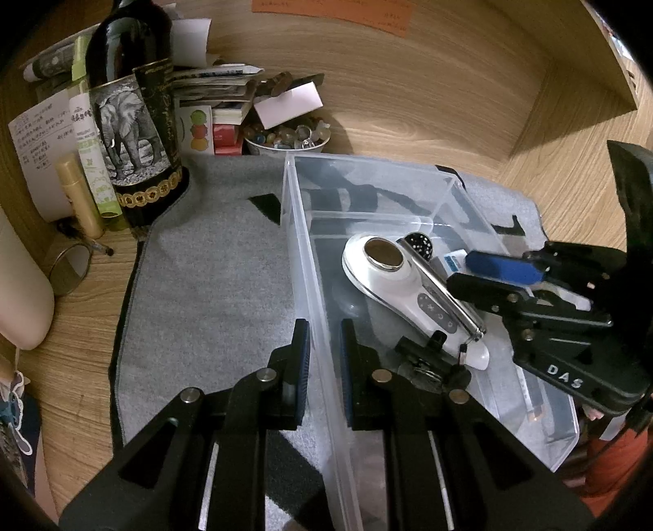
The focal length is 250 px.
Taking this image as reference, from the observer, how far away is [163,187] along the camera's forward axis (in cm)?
16.8

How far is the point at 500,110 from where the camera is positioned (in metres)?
0.321

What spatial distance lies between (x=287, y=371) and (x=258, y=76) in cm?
34.2

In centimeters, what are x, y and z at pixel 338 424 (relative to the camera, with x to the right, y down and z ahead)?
(0.5, 5.9, 7.9)

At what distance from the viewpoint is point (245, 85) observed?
7.17 inches

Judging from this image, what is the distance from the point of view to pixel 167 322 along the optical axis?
0.152 m

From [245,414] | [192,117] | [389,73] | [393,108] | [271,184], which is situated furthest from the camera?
[393,108]

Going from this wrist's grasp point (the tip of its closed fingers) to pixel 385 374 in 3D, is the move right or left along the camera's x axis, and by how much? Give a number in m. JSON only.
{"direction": "right", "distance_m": 0.020}

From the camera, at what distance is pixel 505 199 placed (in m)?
0.360

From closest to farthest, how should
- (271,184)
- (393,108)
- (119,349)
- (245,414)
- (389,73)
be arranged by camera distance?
(245,414), (119,349), (271,184), (389,73), (393,108)

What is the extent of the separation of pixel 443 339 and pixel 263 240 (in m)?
0.165

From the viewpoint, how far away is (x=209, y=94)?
173mm

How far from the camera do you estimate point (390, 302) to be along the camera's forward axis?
17.4 centimetres

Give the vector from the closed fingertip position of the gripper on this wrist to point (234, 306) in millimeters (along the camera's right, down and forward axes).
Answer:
(-66, -4, 41)

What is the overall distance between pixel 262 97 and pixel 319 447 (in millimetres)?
317

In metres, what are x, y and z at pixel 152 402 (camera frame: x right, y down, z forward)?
(-0.113, 0.091, 0.116)

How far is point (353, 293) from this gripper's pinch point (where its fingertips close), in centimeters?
7.1

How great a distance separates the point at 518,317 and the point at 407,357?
81mm

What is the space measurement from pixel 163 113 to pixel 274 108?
13.5 centimetres

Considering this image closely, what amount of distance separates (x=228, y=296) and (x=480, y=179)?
44.5cm

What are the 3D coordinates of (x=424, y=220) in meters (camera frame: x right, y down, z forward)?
(0.102, -0.045, 0.245)

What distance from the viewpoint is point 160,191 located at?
168 mm

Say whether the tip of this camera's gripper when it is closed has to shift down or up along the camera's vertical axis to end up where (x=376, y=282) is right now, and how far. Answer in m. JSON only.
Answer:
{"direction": "up", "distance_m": 0.022}

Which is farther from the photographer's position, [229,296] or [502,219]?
[502,219]

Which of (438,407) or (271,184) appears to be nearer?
(438,407)

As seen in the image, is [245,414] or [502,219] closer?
[245,414]

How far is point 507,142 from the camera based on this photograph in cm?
37.6
